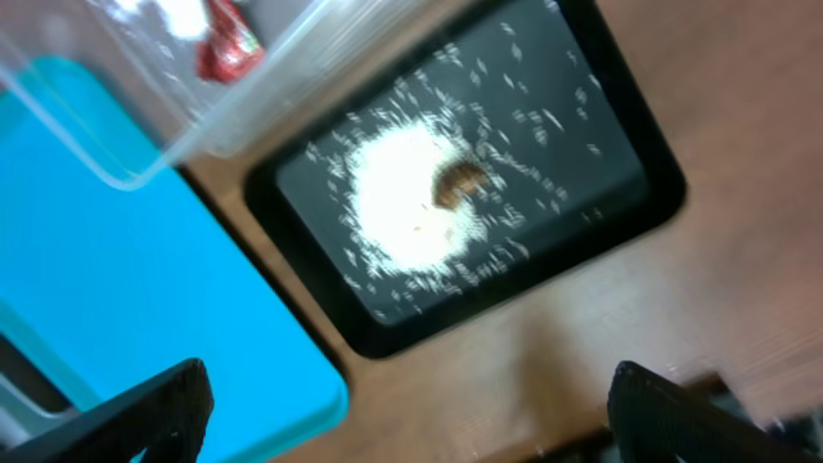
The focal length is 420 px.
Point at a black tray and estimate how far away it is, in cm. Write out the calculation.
Location: (612, 193)
Endpoints: (399, 60), (517, 292)
Span in pixels = √((517 − 399)² + (292 − 60)²) = 260 px
Physical span ≈ 19.5 cm
Depth = focal length × physical span / span in pixels = 420 × 19.5 / 260 = 31.5 cm
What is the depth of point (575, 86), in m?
0.29
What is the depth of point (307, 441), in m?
0.44
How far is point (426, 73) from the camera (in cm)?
30.1
